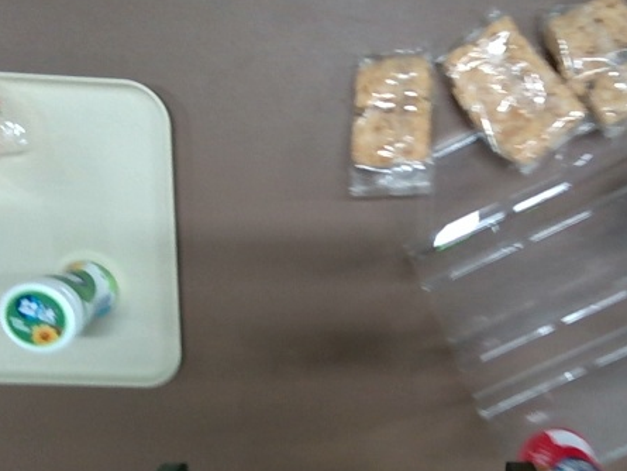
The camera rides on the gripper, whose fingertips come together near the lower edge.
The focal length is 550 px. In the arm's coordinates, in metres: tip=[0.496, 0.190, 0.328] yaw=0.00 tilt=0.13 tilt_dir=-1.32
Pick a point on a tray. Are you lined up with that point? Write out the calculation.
Tray: pixel (140, 224)
Going straight down, the gripper lands at: (364, 246)
Error right in the picture ≈ -0.193 m
Error up in the picture ≈ 0.025 m
Picture right, in the arm's axes = (cos(yaw), sin(yaw)) = (cos(0.00), sin(0.00)) = (1.000, 0.000)
Picture up, in the arm's axes = (-sin(yaw), cos(yaw)) = (0.000, 1.000)
Move = error right · picture right + error up · picture up = -0.193 · (1.000, 0.000) + 0.025 · (0.000, 1.000) = (-0.193, 0.025) m
Goal = tip + move = (0.496, 0.190) + (-0.193, 0.025) = (0.303, 0.215) m
Distance to move = √((-0.193)² + 0.025²) = 0.195 m
Lined up (within 0.02 m)? 0.195 ≥ 0.02, so no
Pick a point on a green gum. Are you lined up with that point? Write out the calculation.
Green gum: pixel (55, 308)
Going straight down, the gripper lands at: (364, 246)
Error right in the picture ≈ -0.227 m
Error up in the picture ≈ -0.023 m
Picture right, in the arm's axes = (cos(yaw), sin(yaw)) = (cos(0.00), sin(0.00)) = (1.000, 0.000)
Picture up, in the arm's axes = (-sin(yaw), cos(yaw)) = (0.000, 1.000)
Move = error right · picture right + error up · picture up = -0.227 · (1.000, 0.000) + (-0.023) · (0.000, 1.000) = (-0.227, -0.023) m
Goal = tip + move = (0.496, 0.190) + (-0.227, -0.023) = (0.269, 0.167) m
Distance to move = √((-0.227)² + (-0.023)²) = 0.228 m
Lined up (within 0.02 m)? 0.228 ≥ 0.02, so no
